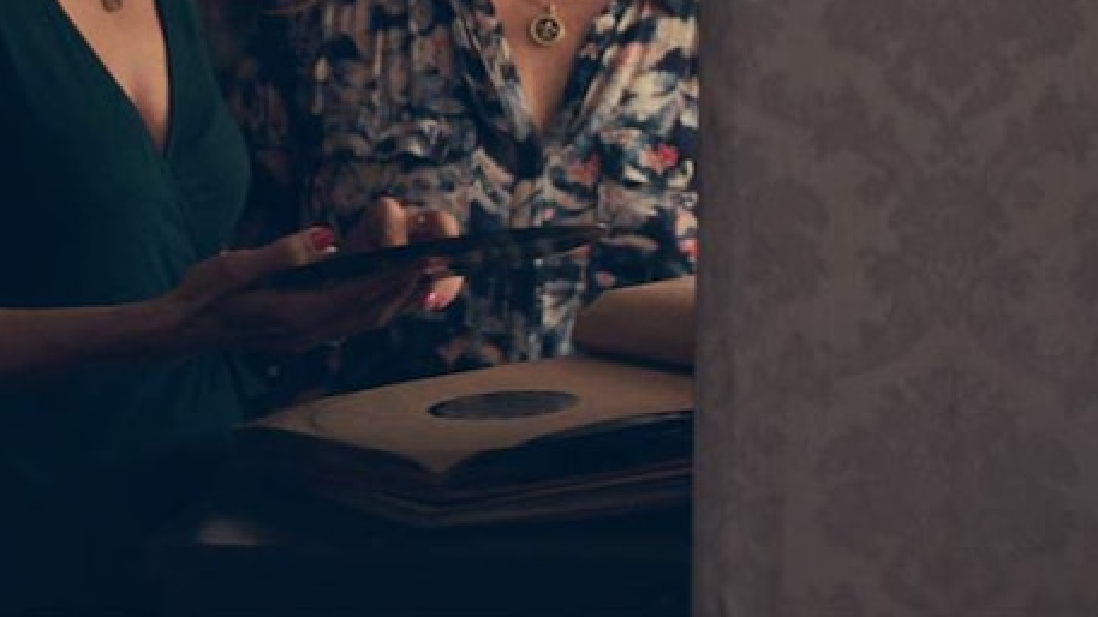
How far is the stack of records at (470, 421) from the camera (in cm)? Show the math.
Edge pixels: (248, 458), (693, 389)
True size ≈ 24.0 cm
Apparent size = √((693 - 248)² + (458 - 389)²) = 450 px
Focal length ≈ 5400 px
Distance from the camera = focal length × true size / apparent size = 5400 × 24.0 / 450 = 288.0 cm
